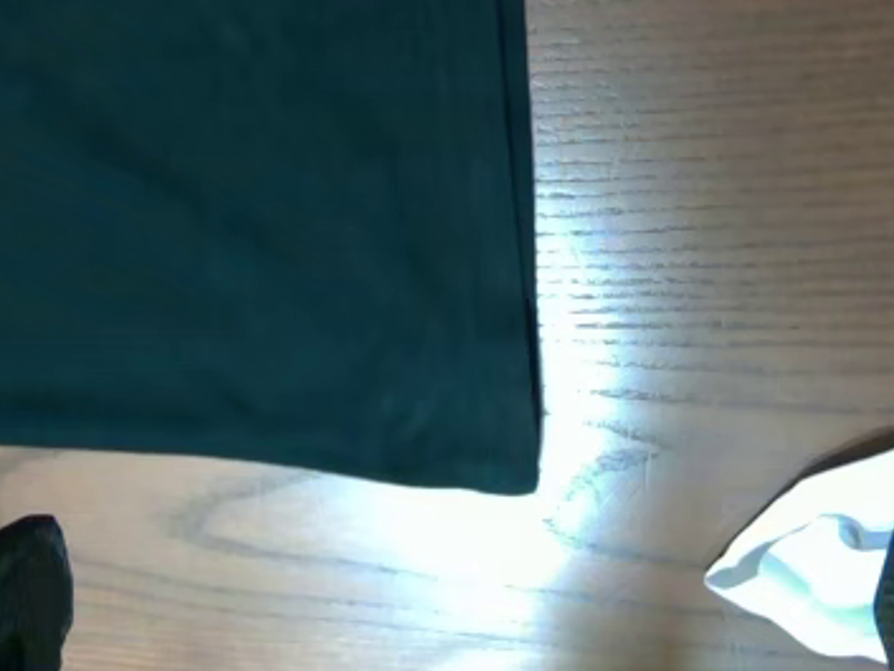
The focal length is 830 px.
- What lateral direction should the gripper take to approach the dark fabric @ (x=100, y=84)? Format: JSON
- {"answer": "left"}
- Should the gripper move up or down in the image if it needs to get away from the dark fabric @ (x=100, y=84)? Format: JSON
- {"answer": "down"}
